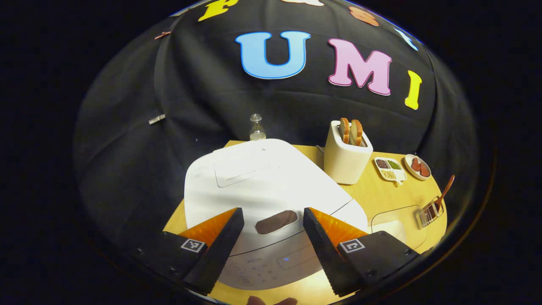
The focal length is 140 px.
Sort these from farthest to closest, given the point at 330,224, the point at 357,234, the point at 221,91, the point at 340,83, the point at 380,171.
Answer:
the point at 221,91, the point at 340,83, the point at 380,171, the point at 330,224, the point at 357,234

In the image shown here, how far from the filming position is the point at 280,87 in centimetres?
53.5

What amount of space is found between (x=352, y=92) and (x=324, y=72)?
6.36 inches

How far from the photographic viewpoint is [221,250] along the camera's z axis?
77 mm

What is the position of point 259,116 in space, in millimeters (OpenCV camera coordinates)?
(-41, -156, 468)

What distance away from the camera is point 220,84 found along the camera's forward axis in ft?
1.765

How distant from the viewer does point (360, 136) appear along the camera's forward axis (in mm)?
323

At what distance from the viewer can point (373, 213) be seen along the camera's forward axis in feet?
0.927

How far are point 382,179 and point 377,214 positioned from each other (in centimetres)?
19.8

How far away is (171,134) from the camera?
2.191 ft

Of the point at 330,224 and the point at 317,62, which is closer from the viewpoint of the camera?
the point at 330,224

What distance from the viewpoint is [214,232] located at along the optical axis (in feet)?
0.309

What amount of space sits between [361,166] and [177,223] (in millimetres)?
587

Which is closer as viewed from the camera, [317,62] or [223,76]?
[317,62]

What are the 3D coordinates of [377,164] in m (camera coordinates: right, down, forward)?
(0.456, 0.047, 0.453)

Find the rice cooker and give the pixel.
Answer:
[262,190]

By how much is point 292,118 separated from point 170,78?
0.742 meters

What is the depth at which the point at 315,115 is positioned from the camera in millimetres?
598
